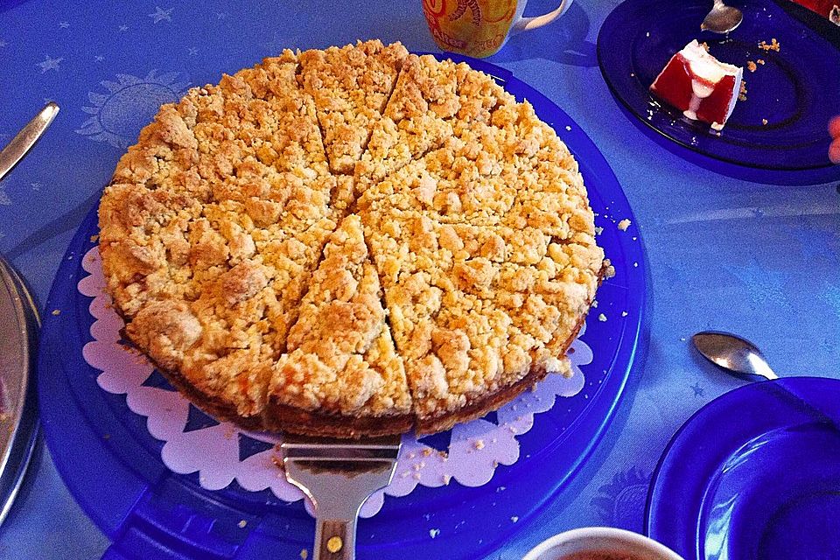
Is the point at (x=767, y=86) farther from the camera than the metal spoon located at (x=732, y=353)? True or false?

true

Say how far the slice of cheesecake located at (x=699, y=85) is from the metal spoon located at (x=732, y=353).

About 16.8 centimeters, straight-line.

What is the true 3D distance from the point at (x=750, y=94) to the point at (x=662, y=100)?

It's about 6.2 centimeters.

depth from camera for the slice of cheesecake located at (x=699, y=85)

Around 50.3 centimeters.

Distance from the point at (x=787, y=124) to the point at (x=767, y=86)?

It comes to 3.8 centimeters.

